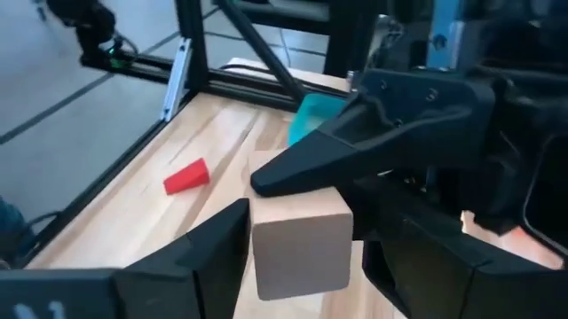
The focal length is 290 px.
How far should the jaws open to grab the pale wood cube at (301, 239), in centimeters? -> 3.2 centimetres
